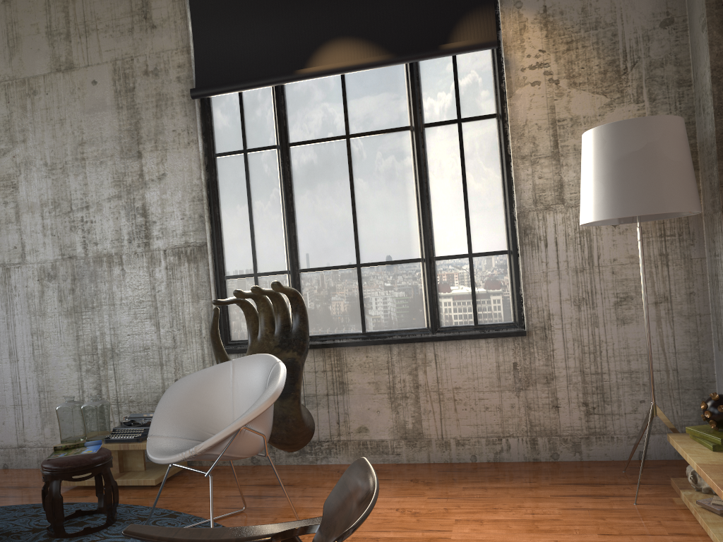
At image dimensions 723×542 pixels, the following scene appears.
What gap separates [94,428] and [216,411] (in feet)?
5.07

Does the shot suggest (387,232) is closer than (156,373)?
Yes

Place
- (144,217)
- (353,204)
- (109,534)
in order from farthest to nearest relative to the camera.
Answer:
(144,217)
(353,204)
(109,534)

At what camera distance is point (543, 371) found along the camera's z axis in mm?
4609

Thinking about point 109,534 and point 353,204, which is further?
point 353,204

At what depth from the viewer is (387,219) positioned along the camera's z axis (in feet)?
16.3

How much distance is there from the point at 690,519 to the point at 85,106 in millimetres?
5468

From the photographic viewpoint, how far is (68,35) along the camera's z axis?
548cm

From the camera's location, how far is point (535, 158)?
458cm

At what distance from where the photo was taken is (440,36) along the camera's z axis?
4678 mm

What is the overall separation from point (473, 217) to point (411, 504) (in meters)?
2.16

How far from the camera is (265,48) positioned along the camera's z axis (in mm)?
5032

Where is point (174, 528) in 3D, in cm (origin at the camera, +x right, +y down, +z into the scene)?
(-70, 89, 235)

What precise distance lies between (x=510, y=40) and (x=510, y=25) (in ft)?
0.35

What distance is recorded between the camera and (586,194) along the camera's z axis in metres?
3.84

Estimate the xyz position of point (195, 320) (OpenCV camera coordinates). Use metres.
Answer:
(-1.39, 0.25, 5.26)

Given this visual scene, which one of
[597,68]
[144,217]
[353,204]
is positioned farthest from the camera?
[144,217]

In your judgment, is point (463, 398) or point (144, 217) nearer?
point (463, 398)

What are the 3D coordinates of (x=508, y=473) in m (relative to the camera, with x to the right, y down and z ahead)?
(1.03, 1.29, 4.40)

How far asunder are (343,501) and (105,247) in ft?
13.5

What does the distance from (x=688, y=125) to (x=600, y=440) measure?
2303 mm

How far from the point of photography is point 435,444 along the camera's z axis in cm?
481

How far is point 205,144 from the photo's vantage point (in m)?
5.27
